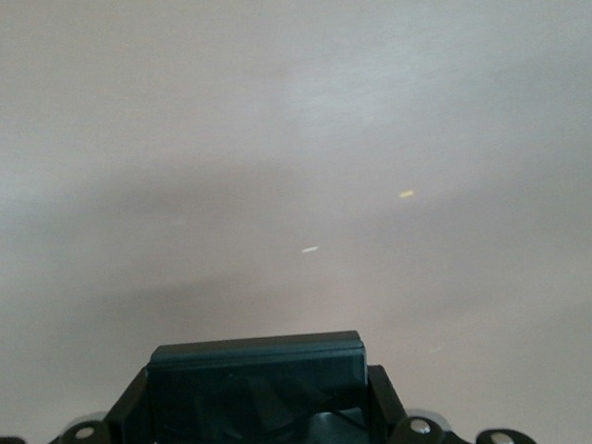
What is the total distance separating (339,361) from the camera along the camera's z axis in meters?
0.142

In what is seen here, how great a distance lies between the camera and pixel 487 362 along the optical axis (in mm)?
339

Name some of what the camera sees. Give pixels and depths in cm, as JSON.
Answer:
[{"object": "black phone", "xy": [258, 381], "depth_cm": 14.3}]

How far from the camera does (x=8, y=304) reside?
0.953 ft

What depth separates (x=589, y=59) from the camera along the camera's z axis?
29.9cm

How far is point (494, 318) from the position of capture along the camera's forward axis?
33.2 cm

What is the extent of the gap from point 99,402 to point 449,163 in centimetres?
32.6

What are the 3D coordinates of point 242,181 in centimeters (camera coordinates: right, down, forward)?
(-3.8, -2.9, 29.1)

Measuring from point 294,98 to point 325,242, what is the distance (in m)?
0.106

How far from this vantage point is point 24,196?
277 mm

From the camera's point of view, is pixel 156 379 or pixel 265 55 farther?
pixel 265 55

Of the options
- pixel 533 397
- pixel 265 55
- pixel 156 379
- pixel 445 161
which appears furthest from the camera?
pixel 533 397

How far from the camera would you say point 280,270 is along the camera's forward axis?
0.306 m

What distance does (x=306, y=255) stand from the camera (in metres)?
0.306

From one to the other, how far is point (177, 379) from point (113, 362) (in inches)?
7.89

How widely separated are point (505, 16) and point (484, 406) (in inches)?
12.19

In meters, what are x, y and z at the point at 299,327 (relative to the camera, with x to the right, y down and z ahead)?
(0.002, 0.083, 0.316)

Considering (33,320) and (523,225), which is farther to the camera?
(523,225)
